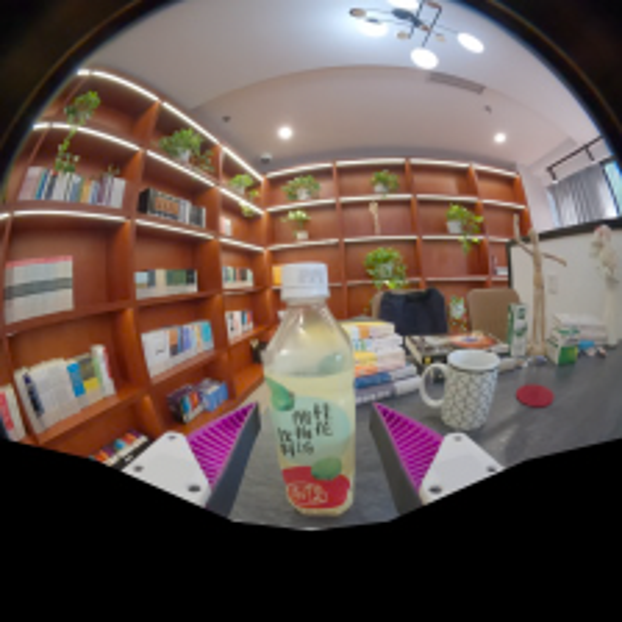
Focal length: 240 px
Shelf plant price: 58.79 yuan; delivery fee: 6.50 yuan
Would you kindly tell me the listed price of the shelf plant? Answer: 58.79 yuan
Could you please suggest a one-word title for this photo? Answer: Beverage
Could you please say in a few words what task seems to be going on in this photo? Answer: Grasping a drink bottle
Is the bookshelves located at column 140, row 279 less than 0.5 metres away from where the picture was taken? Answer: no
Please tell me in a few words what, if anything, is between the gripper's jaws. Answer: A clear bottle with a white cap
